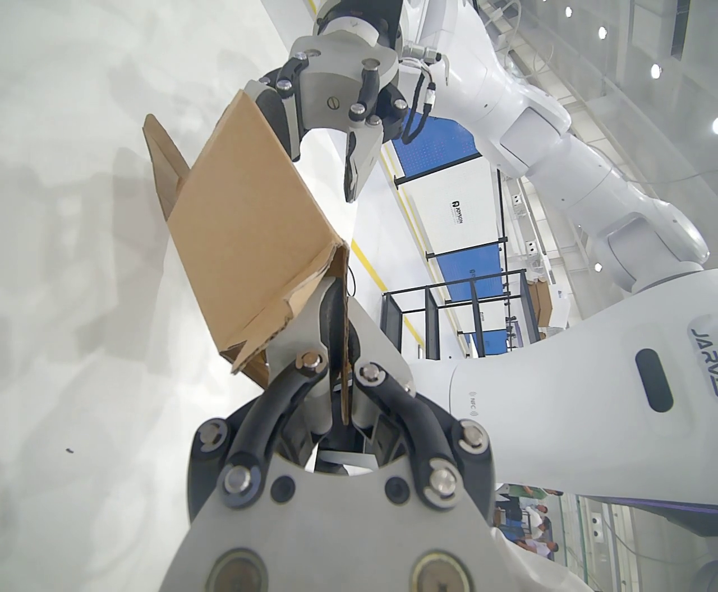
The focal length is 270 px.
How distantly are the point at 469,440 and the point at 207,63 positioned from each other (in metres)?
0.422

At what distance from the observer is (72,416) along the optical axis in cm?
15.4

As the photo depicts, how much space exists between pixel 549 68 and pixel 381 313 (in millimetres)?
5634

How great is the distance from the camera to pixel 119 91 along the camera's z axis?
0.202m

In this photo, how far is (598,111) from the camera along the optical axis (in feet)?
12.225

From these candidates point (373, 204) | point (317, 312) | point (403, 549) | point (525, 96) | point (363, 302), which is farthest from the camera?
point (373, 204)

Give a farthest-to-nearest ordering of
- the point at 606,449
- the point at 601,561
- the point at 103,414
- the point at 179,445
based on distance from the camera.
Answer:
the point at 601,561
the point at 606,449
the point at 179,445
the point at 103,414

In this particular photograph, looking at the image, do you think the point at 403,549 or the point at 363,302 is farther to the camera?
the point at 363,302

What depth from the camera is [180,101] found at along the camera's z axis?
0.253 m

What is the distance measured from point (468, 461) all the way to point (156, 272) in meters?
0.247

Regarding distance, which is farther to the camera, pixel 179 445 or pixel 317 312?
pixel 179 445

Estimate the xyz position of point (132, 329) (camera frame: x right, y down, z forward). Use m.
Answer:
(-0.158, 0.022, 0.195)

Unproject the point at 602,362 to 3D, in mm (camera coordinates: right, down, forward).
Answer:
(322, 77, 315)

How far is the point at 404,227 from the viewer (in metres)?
3.295

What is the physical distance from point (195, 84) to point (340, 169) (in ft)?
1.203

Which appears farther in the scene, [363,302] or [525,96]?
[363,302]

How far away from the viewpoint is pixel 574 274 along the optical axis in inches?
161.69

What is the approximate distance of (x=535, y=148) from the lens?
34.4 centimetres

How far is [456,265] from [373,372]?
4031 mm

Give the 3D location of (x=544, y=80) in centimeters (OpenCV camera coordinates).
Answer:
(352.8, -385.6, 432.3)

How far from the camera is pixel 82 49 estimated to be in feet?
0.577

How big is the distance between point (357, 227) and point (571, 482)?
2.041m

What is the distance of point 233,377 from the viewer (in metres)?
0.271
